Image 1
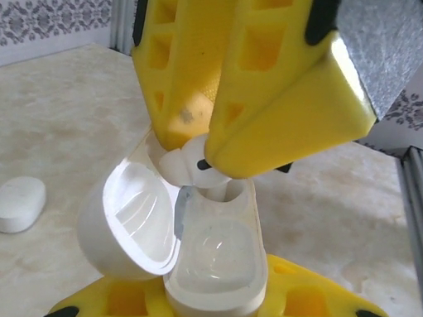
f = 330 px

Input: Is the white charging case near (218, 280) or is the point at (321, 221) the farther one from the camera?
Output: point at (321, 221)
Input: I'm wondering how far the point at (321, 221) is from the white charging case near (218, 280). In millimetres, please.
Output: 383
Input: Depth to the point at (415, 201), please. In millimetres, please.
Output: 539
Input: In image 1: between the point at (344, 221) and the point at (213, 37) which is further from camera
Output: point at (344, 221)
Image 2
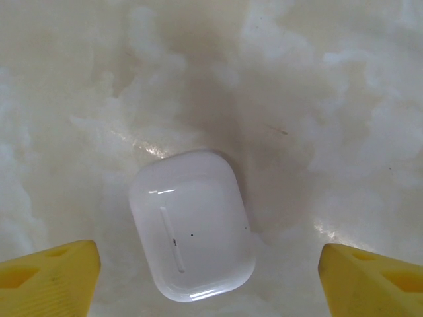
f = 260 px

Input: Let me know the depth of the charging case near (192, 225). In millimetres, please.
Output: 99
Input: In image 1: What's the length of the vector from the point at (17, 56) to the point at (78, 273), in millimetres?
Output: 483
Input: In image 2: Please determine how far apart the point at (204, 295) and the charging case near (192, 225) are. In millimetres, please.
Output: 31
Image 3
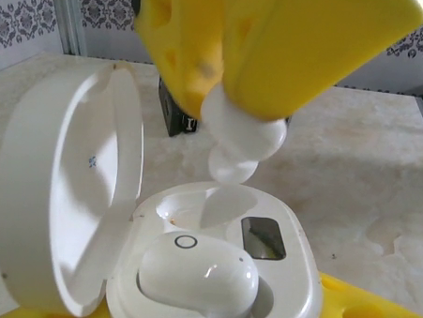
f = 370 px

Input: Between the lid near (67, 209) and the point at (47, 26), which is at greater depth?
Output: point at (47, 26)
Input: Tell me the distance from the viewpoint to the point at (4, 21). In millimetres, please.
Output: 652
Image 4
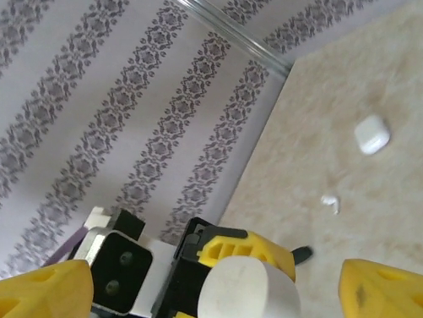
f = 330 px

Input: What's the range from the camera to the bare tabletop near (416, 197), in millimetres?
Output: 373
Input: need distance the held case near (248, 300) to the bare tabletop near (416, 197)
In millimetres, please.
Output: 312
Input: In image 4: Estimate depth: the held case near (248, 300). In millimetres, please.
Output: 148
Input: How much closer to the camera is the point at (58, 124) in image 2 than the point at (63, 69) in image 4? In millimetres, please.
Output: 622
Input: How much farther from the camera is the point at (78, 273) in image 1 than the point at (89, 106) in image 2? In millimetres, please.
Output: 170
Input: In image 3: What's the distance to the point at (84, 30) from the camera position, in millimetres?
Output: 805
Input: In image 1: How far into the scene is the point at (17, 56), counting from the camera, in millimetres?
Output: 592
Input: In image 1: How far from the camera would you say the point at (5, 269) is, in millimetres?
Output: 275
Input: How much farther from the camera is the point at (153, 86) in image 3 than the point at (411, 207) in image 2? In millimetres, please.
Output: 490
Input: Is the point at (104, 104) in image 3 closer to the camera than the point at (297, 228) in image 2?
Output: yes
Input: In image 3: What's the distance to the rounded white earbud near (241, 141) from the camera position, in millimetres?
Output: 79
